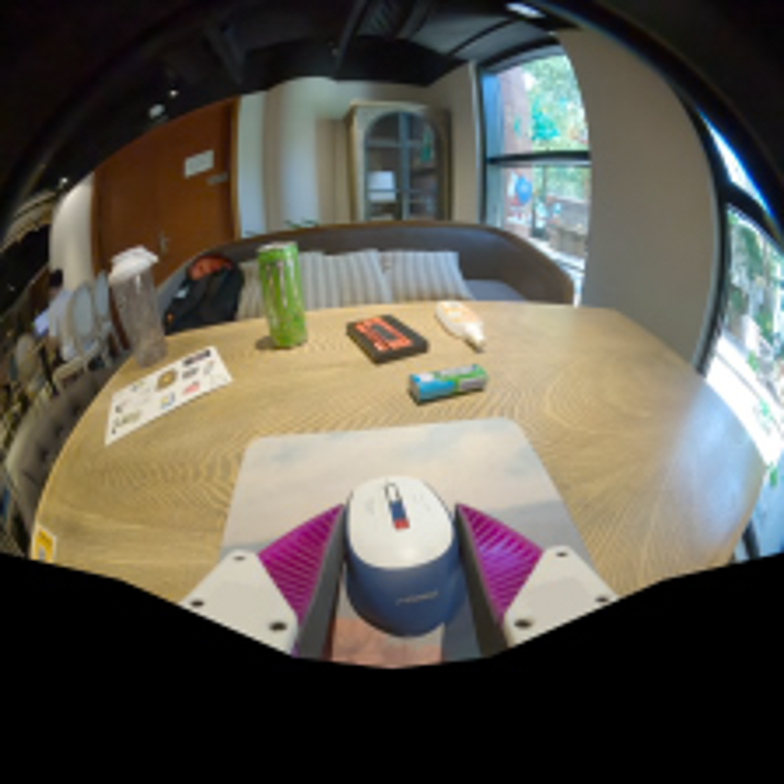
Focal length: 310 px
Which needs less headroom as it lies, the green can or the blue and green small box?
the blue and green small box
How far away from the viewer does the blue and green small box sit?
about 31.5 cm
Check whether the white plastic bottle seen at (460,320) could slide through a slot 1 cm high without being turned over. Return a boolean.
false
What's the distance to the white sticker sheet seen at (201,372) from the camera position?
about 38.4 cm
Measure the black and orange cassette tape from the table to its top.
about 1.6 cm
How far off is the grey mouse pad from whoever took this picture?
about 24.4 cm
